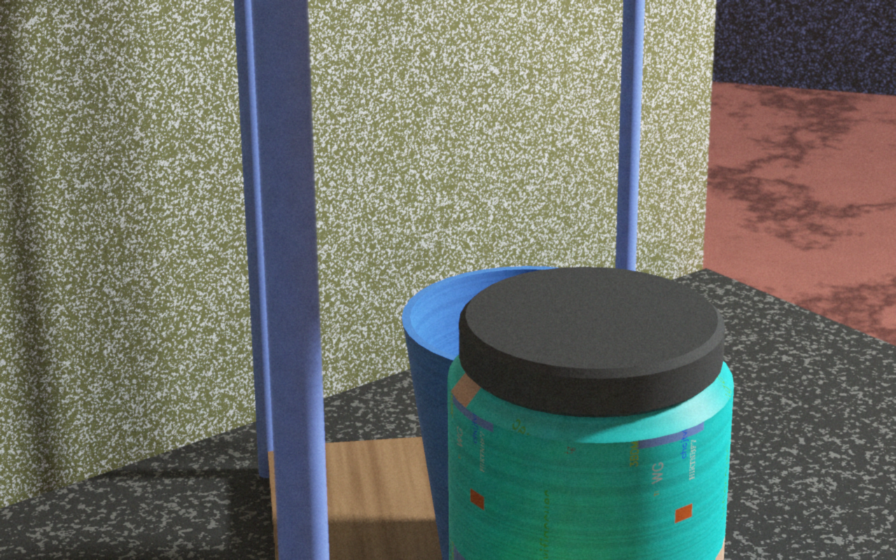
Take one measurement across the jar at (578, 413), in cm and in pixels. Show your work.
True span ≈ 8.2 cm
Opposite edges: (448, 413), (731, 413)
Span in pixels = 731 - 448 = 283 px
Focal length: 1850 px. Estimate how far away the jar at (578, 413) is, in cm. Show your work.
Distance = focal length · true span / span in pixels = 1850 · 8.2 / 283 = 53.6 cm
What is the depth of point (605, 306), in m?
0.545
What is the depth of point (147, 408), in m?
0.807
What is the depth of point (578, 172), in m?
0.928
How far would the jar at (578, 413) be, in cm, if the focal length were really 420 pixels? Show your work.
Distance = focal length · true span / span in pixels = 420 · 8.2 / 283 = 12.2 cm
